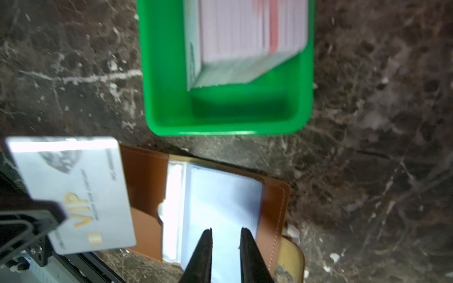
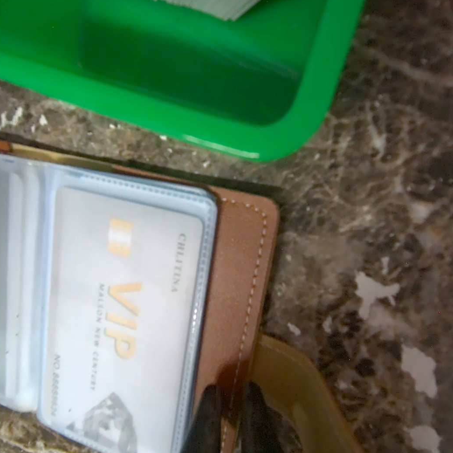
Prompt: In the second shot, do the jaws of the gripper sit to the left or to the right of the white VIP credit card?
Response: Right

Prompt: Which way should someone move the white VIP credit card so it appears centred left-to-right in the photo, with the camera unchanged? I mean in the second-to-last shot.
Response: Right

